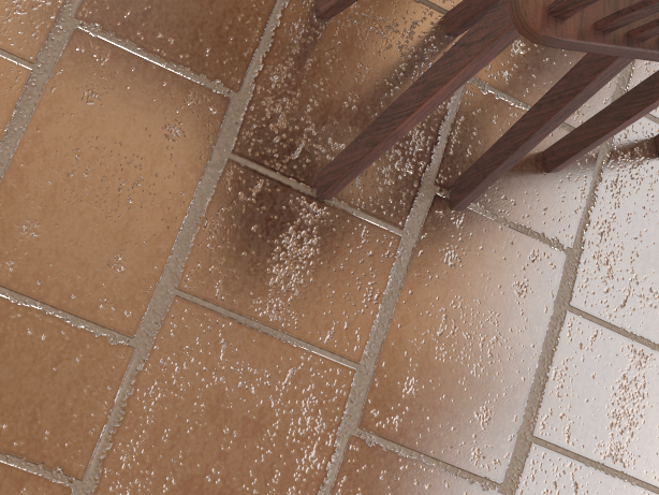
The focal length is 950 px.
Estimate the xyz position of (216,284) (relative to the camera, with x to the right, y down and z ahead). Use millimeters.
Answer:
(-223, 72, 1864)

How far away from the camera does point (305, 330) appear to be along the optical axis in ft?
6.26

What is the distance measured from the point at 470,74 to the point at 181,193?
0.66 metres

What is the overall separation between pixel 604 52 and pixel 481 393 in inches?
38.0

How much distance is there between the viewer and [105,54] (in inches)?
73.6

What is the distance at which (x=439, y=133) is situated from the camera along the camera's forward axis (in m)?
2.08

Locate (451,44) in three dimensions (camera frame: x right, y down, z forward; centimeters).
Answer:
(27, -45, 213)

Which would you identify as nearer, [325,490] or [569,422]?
[325,490]

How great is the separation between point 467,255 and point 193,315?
2.01 ft

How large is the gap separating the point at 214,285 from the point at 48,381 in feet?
1.19

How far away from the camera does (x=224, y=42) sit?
1.96 metres

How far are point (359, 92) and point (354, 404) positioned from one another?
25.9 inches

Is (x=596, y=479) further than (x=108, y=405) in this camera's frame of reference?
Yes

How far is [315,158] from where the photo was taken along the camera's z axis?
1979mm

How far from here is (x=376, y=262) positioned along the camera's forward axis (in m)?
1.98

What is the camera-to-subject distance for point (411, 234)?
6.63 feet

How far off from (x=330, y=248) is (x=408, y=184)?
0.76 feet

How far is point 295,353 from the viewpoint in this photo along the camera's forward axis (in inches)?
74.5

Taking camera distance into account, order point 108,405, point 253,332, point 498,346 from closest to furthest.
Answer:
1. point 108,405
2. point 253,332
3. point 498,346

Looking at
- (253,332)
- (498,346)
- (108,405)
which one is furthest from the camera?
(498,346)

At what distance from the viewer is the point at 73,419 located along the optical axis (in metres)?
1.73

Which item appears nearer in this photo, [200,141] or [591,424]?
[200,141]

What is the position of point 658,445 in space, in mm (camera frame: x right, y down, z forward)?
(725, 436, 2131)
